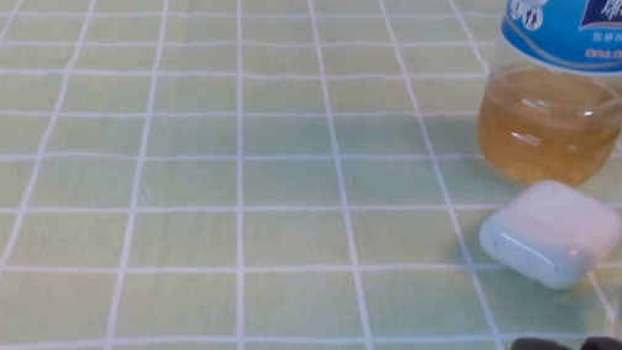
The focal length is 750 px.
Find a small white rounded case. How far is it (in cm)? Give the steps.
Position in the image: (553, 232)
Edge pixels: (506, 206), (599, 260)
Size in pixels = sqrt((599 - 506)**2 + (260 - 206)**2) = 108 px
Actual size ~ 4.2 cm
Depth = focal length * actual size / size in pixels = 750 * 4.2 / 108 = 29.2 cm
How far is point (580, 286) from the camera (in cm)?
30.4
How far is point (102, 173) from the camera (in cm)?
35.5
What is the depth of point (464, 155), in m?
0.37
